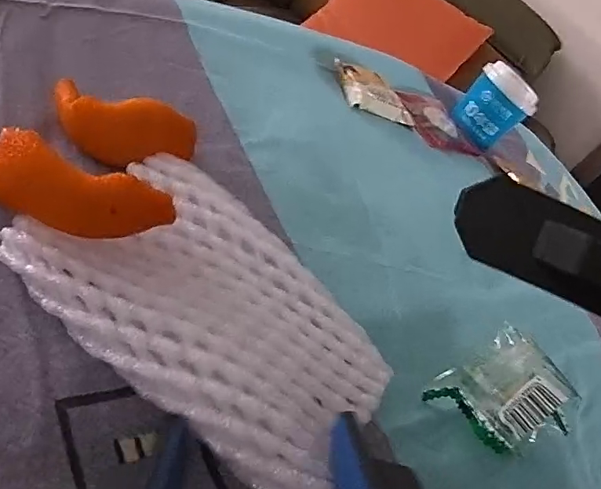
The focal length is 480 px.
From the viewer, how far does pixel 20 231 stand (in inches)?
4.55

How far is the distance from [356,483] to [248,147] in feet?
0.524

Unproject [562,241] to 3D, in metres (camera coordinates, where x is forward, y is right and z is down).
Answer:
(0.093, 0.057, -0.002)

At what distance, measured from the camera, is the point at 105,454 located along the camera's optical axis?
0.099m

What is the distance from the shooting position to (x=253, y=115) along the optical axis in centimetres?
23.5

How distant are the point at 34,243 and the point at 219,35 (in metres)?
0.208

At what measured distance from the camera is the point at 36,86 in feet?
0.550

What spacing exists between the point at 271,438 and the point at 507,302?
0.189m

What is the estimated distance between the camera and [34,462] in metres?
0.088

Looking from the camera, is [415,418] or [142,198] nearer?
[142,198]

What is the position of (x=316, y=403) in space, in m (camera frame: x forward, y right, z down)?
(0.127, 0.005, 0.043)

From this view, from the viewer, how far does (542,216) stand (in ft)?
0.315

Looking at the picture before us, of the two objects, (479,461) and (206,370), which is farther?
(479,461)

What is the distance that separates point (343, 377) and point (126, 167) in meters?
0.105

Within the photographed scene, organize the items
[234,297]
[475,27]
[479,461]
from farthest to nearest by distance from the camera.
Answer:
[475,27], [479,461], [234,297]

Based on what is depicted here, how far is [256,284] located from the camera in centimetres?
14.4

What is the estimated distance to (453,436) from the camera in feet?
0.543

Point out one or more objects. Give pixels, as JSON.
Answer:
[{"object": "torn clear wrapper", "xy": [508, 392]}, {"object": "white foam fruit net", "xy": [206, 317]}]
